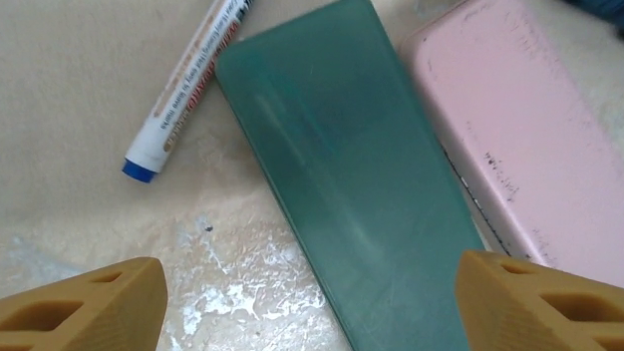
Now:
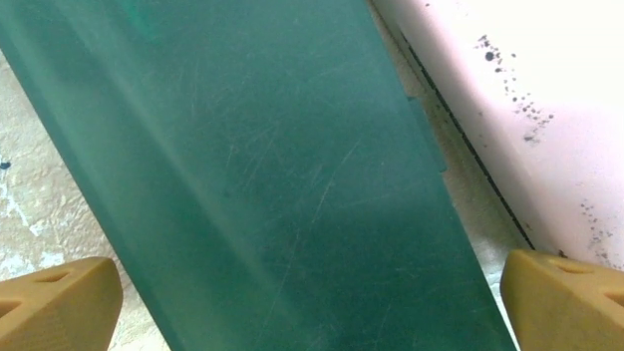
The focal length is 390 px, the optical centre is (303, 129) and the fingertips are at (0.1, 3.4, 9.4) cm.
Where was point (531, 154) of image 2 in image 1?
[511, 207]
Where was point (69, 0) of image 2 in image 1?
[291, 139]
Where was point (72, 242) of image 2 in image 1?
[248, 277]
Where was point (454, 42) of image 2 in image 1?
[473, 156]
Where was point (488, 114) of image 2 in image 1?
[489, 189]
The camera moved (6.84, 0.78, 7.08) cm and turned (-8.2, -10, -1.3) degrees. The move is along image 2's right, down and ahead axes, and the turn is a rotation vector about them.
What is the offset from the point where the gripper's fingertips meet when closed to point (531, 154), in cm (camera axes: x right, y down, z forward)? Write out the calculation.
Same point in image 1: (511, 207)
Lens distortion: small
Corrected for the turn = (511, 207) rotated by (8.2, 10, 1.3) degrees = (601, 162)
Disparity in x = 601 - 531 = 70 px
Pixels from centre = 601 - 303 = 298 px
Depth = (focal length * move right - pixels from centre * move ahead) / disparity = (390 * 6.84 - 298 * 7.08) / 70 = (2667.6 - 2109.84) / 70 = 557.76 / 70 = 8.0 cm
Right of the camera = (x - centre x) * depth / focal length = (531 - 303) * 8.0 / 390 = 4.7 cm
Down from the camera = (y - centre y) * depth / focal length = (154 - 129) * 8.0 / 390 = 0.5 cm
From the fingertips = (right, down, depth) - fingertips = (4.7, 0.5, 8.0) - (0.1, 3.4, 9.4) = (4.6, -2.9, -1.4) cm
Would closing now pinch that exact spot? no
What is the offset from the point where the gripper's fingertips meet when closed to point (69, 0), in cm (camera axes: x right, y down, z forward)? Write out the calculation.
Same point in image 1: (291, 139)
Lens distortion: small
Corrected for the turn = (291, 139) rotated by (8.2, 10, 1.3) degrees = (360, 83)
Disparity in x = 360 - 69 = 291 px
Pixels from centre = 360 - 303 = 57 px
Depth = (focal length * move right - pixels from centre * move ahead) / disparity = (390 * 6.84 - 57 * 7.08) / 291 = (2667.6 - 403.56) / 291 = 2264.04 / 291 = 7.8 cm
Right of the camera = (x - centre x) * depth / focal length = (69 - 303) * 7.8 / 390 = -4.7 cm
Down from the camera = (y - centre y) * depth / focal length = (0 - 129) * 7.8 / 390 = -2.6 cm
From the fingertips = (right, down, depth) - fingertips = (-4.7, -2.6, 7.8) - (0.1, 3.4, 9.4) = (-4.8, -6.0, -1.6) cm
Would closing now pinch that exact spot? no
